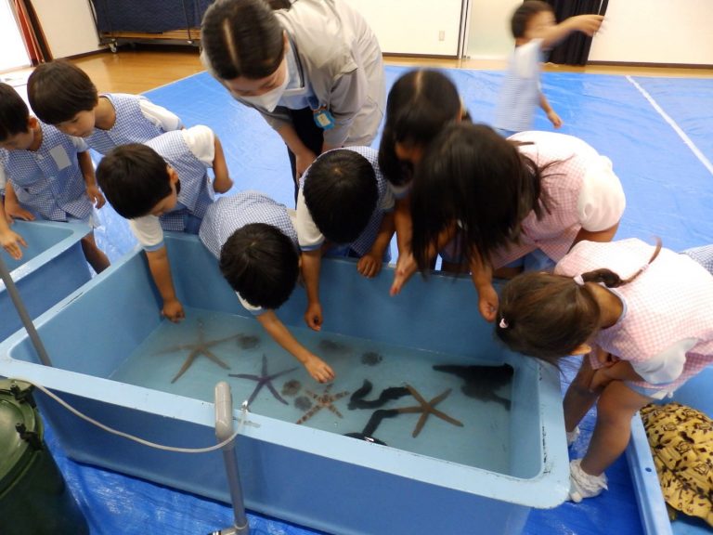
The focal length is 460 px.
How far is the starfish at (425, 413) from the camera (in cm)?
119.8
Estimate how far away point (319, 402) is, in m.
1.226
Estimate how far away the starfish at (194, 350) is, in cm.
138.9
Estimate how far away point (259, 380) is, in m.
1.290
